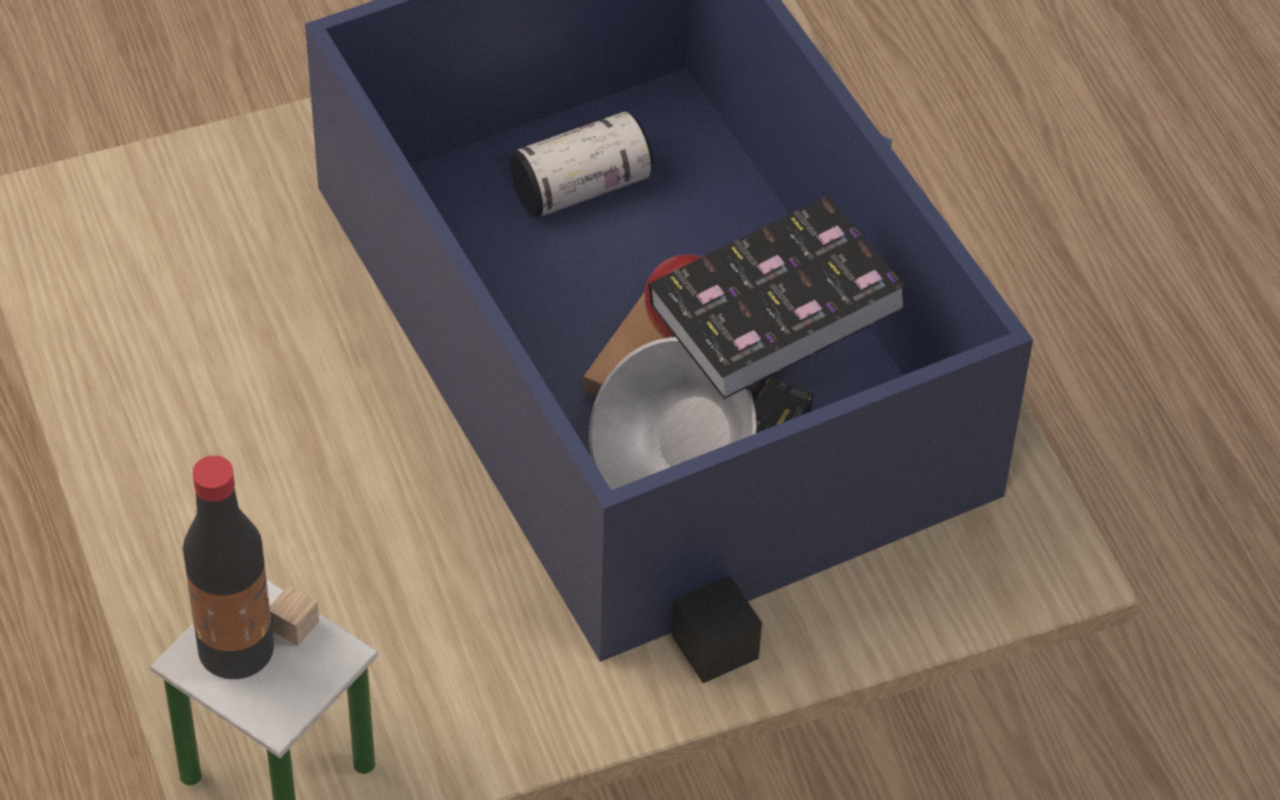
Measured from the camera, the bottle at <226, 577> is 246 cm away.
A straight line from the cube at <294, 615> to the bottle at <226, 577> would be 12 cm long.
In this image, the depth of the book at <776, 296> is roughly 280 cm.
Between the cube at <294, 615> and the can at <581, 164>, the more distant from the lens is the can.
